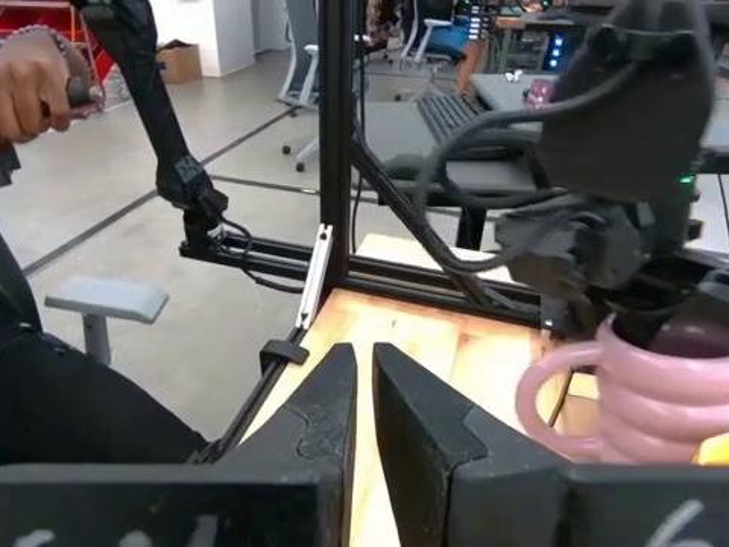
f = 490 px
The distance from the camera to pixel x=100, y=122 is 4.20 m.
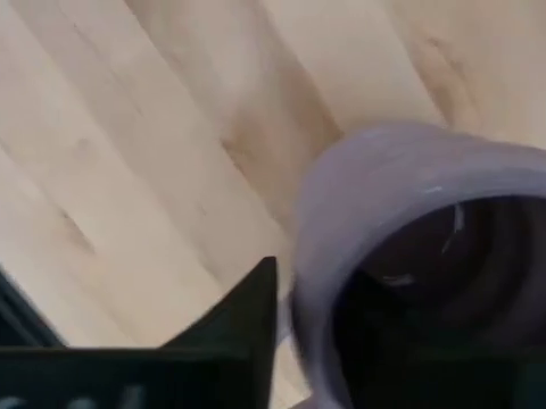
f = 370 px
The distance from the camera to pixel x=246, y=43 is 0.16 m.
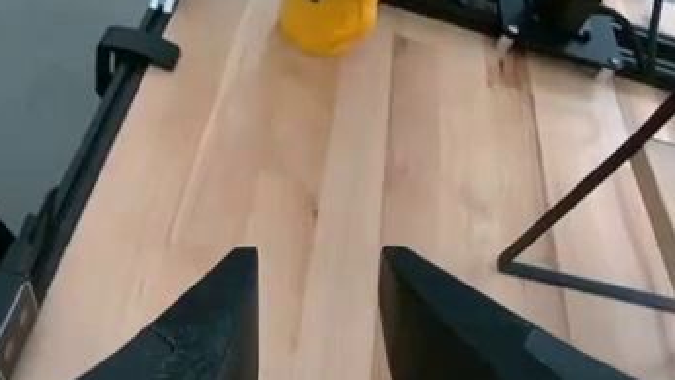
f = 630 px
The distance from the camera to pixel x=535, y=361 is 0.07 m.
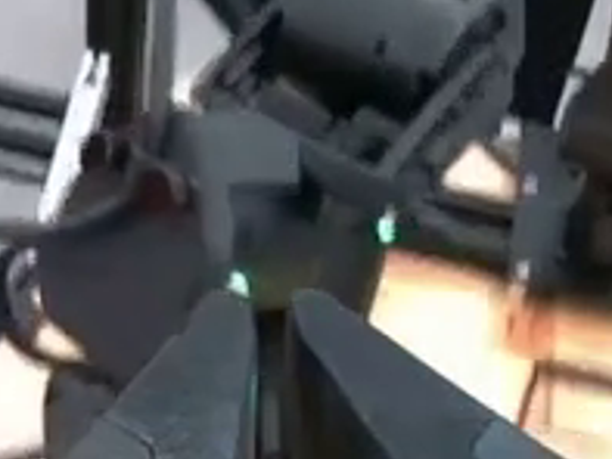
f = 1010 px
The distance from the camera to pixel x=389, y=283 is 0.71 m.
